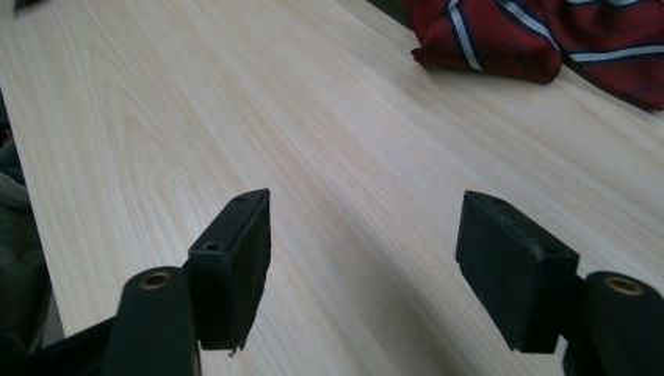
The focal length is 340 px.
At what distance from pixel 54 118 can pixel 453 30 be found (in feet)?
0.799

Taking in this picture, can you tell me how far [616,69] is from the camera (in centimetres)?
14.8

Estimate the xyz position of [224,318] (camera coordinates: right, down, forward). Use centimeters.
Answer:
(-2.2, 2.7, 7.0)

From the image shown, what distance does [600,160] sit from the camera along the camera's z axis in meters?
0.141

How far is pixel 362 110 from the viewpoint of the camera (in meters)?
0.174

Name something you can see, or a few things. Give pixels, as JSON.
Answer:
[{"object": "red striped bow tie", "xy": [541, 39]}]

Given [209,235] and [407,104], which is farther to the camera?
[407,104]

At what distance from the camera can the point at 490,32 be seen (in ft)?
0.482

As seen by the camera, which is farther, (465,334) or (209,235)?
(465,334)

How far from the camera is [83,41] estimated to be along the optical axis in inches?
9.62

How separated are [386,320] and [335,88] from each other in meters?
0.118

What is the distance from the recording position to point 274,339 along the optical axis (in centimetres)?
13.8

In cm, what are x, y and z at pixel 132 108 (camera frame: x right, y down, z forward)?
(-12.1, -4.9, 20.7)

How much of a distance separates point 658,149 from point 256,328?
18.1 cm

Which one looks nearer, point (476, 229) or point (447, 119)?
point (476, 229)

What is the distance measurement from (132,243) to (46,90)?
14.9 centimetres

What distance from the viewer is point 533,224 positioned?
77mm

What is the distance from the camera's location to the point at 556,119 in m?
0.152
